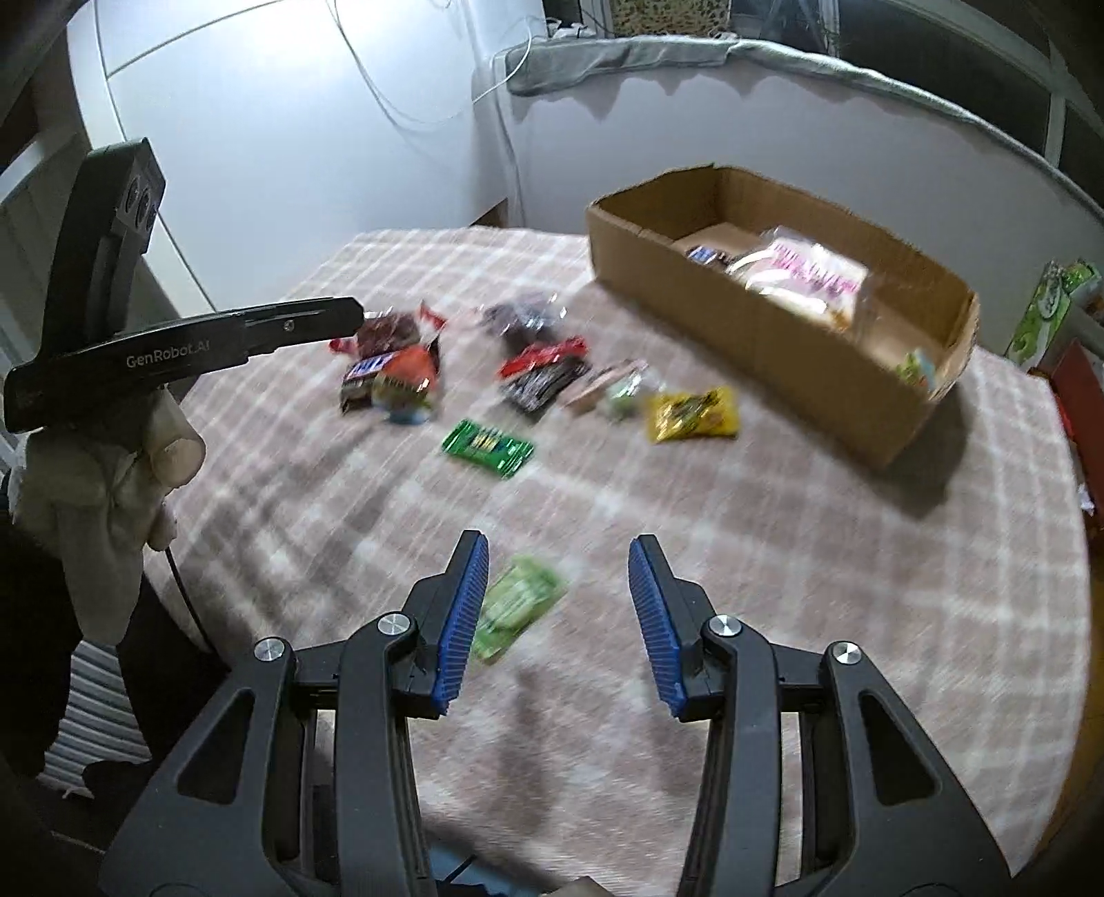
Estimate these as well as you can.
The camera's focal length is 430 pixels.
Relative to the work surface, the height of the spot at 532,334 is 1.9cm.
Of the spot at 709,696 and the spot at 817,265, the spot at 709,696 is higher.
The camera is 17.5cm above the work surface.
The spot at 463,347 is 0.0cm above the work surface.
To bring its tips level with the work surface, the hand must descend 5.2cm.
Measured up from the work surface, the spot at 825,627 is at 0.0cm.
